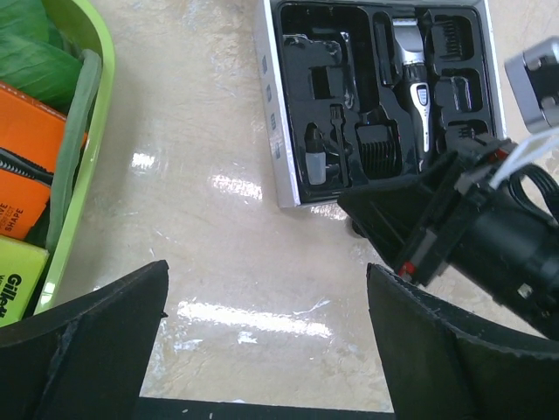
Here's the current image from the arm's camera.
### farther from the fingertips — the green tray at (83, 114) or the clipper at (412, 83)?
the clipper

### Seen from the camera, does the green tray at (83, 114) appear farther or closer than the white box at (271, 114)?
closer

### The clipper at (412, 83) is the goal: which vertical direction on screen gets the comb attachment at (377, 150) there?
up

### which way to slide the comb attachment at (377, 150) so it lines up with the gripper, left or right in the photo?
left

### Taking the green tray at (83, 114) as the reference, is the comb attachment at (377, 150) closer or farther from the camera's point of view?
farther

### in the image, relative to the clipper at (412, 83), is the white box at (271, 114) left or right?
left

